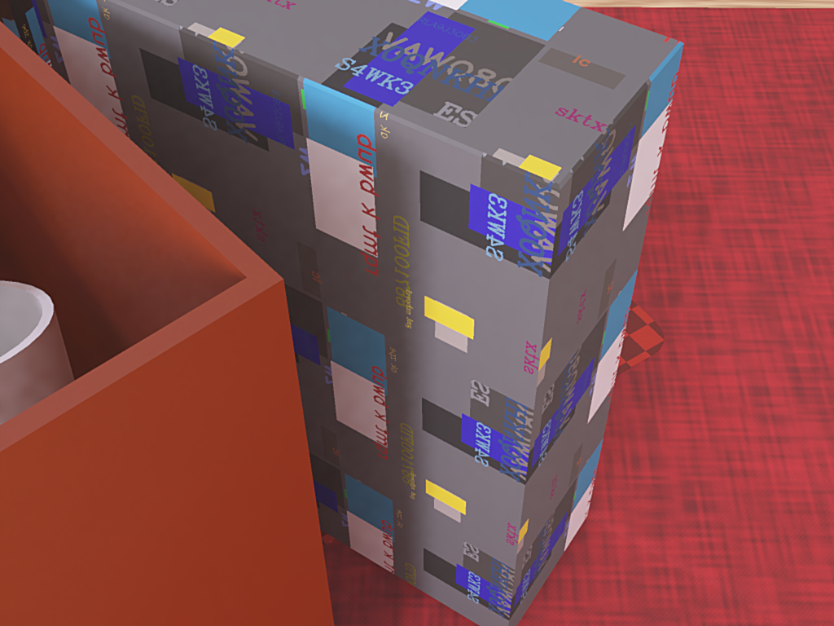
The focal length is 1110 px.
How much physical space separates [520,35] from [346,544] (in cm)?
22.6

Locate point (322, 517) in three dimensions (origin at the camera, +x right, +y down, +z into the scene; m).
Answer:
(-0.036, 0.078, 0.420)

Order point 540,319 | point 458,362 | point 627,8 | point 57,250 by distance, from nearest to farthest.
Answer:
point 540,319 < point 458,362 < point 57,250 < point 627,8

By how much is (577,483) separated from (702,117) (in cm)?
28.0

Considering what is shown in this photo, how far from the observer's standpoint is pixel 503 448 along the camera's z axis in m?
0.314

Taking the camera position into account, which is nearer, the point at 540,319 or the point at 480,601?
the point at 540,319

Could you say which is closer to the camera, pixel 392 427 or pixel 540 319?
pixel 540 319

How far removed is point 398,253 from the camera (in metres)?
0.282

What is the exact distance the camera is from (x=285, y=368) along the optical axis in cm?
23.5

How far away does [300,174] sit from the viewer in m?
0.283

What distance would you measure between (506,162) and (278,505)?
9.9cm

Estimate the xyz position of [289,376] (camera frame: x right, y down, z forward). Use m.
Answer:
(-0.027, 0.014, 0.238)

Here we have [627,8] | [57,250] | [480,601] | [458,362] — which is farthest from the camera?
[627,8]

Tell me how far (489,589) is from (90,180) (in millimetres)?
197

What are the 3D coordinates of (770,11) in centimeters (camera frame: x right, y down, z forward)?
(20.9, -17.8, 65.7)

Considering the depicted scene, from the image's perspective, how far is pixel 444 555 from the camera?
381mm

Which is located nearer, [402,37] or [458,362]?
[402,37]

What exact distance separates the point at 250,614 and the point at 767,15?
509 millimetres

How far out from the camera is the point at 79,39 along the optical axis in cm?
30.1

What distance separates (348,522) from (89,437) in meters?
0.215

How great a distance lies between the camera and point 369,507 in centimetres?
39.1

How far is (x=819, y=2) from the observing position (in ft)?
6.332

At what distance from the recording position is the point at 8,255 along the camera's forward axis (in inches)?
15.77
